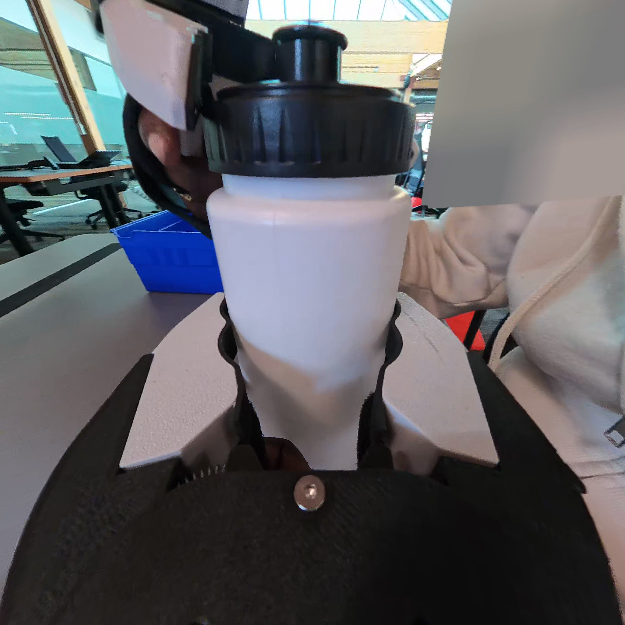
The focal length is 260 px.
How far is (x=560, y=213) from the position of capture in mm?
203

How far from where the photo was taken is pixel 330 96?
0.058 metres

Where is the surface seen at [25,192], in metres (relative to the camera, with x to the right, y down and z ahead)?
(-3.907, -1.629, 3.571)

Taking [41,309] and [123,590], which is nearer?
[123,590]

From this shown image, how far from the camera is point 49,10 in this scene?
2927 millimetres

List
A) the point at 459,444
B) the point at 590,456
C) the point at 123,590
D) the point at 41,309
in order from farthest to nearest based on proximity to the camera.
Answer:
the point at 41,309 > the point at 590,456 > the point at 459,444 > the point at 123,590

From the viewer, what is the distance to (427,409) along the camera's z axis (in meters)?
0.069

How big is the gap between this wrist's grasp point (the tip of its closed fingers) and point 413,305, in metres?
0.054

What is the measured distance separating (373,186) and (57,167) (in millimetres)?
2999

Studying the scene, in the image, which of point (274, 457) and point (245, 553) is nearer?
point (245, 553)

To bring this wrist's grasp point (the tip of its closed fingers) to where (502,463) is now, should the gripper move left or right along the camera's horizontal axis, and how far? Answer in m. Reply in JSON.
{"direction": "right", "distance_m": 0.042}

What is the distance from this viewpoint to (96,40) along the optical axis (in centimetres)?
476.3

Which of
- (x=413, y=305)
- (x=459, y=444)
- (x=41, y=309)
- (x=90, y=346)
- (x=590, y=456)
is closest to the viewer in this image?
(x=459, y=444)

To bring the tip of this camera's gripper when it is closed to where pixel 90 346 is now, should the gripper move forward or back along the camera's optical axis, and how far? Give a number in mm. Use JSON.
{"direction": "forward", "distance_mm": 168}

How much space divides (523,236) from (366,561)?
272 mm

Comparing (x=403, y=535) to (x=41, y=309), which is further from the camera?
(x=41, y=309)

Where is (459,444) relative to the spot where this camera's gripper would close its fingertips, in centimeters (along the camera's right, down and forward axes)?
(3.5, 4.0, -8.3)

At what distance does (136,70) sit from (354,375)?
0.355 feet

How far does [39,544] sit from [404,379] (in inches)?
3.33

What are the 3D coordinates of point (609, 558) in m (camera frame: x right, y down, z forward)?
(0.161, 0.133, 0.142)

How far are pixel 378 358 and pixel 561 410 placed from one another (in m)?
0.177

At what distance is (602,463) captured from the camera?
0.158 metres

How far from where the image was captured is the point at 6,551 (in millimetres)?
152

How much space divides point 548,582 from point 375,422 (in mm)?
41

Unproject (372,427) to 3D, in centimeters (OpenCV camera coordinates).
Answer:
(1.8, 3.5, 7.9)

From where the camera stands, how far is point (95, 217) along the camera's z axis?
360.5 centimetres

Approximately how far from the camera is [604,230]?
0.174 m
